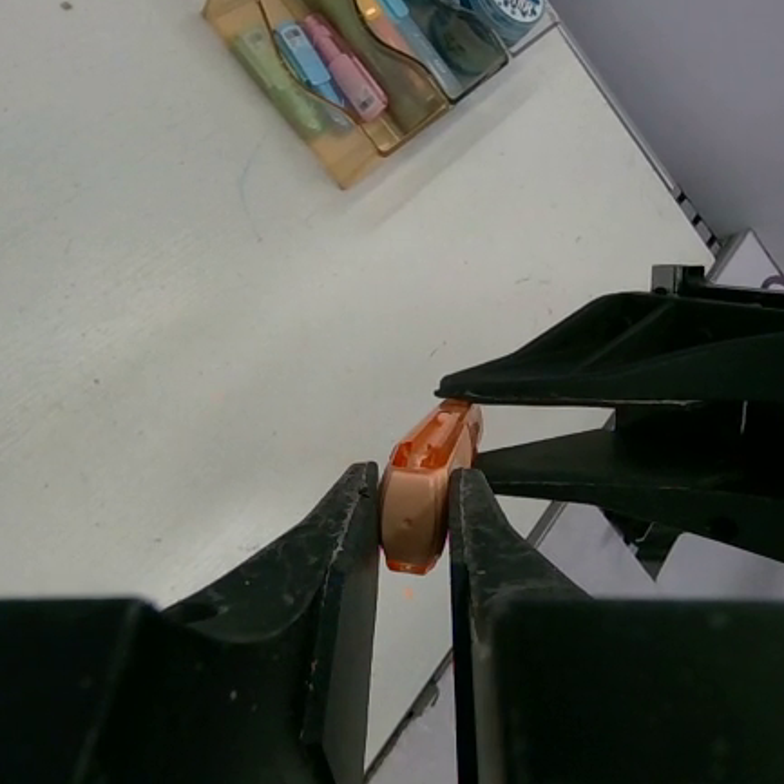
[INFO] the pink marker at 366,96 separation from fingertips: 18 in
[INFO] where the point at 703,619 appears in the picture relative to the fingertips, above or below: below
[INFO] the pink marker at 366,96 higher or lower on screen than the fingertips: higher
